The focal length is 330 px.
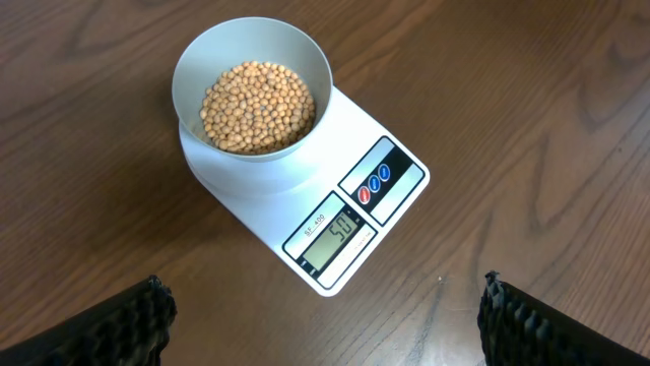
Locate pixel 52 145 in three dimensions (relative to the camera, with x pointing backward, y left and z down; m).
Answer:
(-0.309, 0.261, -0.035)

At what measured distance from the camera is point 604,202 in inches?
13.11

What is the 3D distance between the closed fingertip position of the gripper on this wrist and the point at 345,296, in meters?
0.207

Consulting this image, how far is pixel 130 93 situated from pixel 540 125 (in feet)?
1.409

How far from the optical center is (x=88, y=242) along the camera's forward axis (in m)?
0.289

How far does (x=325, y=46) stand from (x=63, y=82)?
27.0 centimetres

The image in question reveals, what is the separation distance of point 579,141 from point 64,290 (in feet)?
1.695

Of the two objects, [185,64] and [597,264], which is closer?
[185,64]

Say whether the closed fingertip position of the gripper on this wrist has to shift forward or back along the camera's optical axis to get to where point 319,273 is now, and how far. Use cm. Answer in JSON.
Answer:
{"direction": "forward", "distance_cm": 18.3}

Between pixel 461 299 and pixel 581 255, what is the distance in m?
0.131

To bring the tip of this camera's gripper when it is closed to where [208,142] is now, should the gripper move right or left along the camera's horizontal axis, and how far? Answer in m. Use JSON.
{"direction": "left", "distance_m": 0.096}

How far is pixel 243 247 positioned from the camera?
297 mm

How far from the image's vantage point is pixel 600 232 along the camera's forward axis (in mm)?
324

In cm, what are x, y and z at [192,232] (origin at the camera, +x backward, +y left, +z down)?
(-29.7, 12.2, 4.4)

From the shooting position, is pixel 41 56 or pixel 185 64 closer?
pixel 185 64

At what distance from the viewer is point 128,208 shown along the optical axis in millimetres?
299

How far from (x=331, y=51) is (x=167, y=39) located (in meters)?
0.176

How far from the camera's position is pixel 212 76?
284 millimetres

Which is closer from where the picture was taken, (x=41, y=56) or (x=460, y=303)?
(x=460, y=303)

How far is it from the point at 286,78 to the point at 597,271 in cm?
34.6

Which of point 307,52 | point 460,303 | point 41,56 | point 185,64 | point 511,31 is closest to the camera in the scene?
point 185,64

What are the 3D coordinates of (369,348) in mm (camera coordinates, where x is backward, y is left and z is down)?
(-281, -36, 141)

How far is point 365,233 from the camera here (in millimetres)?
291

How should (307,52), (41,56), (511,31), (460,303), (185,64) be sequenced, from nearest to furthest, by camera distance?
(185,64), (307,52), (460,303), (41,56), (511,31)

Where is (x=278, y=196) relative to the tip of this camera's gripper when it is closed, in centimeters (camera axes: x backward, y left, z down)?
(-19.2, 4.1, -2.2)

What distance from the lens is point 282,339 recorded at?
0.278 metres

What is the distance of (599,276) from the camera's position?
0.312 m
